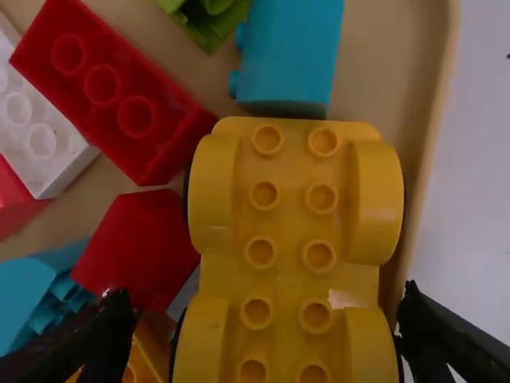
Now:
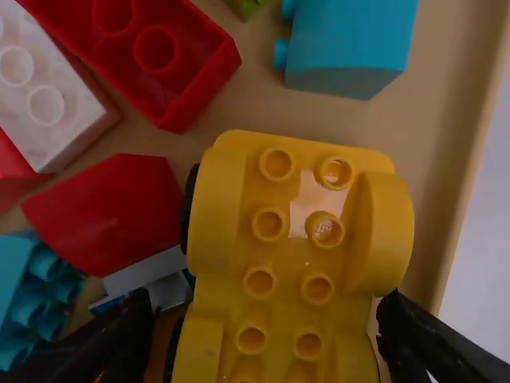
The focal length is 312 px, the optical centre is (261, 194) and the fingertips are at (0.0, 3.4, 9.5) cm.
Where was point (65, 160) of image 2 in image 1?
[61, 186]
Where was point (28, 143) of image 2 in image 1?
[29, 174]
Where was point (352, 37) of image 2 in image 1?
[288, 69]
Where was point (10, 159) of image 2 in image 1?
[14, 189]
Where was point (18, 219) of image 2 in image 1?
[29, 241]
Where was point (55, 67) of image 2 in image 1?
[48, 108]
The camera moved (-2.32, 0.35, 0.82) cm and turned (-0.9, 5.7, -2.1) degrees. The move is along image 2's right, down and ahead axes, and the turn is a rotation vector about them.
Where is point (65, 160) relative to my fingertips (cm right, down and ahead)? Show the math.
Same point in image 1: (61, 186)
Lens distortion: small
Corrected for the turn = (61, 186) rotated by (0.9, -5.7, 2.1) degrees = (14, 172)
Disparity in x = 14 − 65 = -51 px
Pixels from centre = 14 − 261 = -247 px
Depth = (focal length × move right − pixels from centre × move ahead) ÷ disparity = (312 × (-2.32) − (-247) × 0.82) ÷ (-51) = (-723.84 − (-202.54)) ÷ (-51) = -521.3 ÷ (-51) = 10.2 cm
Right of the camera = (x − centre x) × depth ÷ focal length = (65 − 261) × 10.2 ÷ 312 = -6.4 cm
Down from the camera = (y − centre y) × depth ÷ focal length = (160 − 194) × 10.2 ÷ 312 = -1.1 cm
Offset = (right, down, depth) − fingertips = (-6.4, -1.1, 10.2) − (0.0, 3.4, 9.5) = (-6.4, -4.5, 0.7) cm
Is that point where the fingertips would close? no
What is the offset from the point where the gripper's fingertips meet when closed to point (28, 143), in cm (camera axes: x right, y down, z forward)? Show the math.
Same point in image 1: (29, 174)
Lens distortion: small
Corrected for the turn = (29, 174) rotated by (0.9, -5.7, 2.1) degrees = (-23, 157)
Disparity in x = -23 − 28 = -51 px
Pixels from centre = -23 − 261 = -284 px
Depth = (focal length × move right − pixels from centre × move ahead) ÷ disparity = (312 × (-2.32) − (-284) × 0.82) ÷ (-51) = (-723.84 − (-232.88)) ÷ (-51) = -490.96 ÷ (-51) = 9.6 cm
Right of the camera = (x − centre x) × depth ÷ focal length = (28 − 261) × 9.6 ÷ 312 = -7.2 cm
Down from the camera = (y − centre y) × depth ÷ focal length = (143 − 194) × 9.6 ÷ 312 = -1.6 cm
Offset = (right, down, depth) − fingertips = (-7.2, -1.6, 9.6) − (0.0, 3.4, 9.5) = (-7.2, -5.0, 0.1) cm
Is that point where the fingertips would close? no
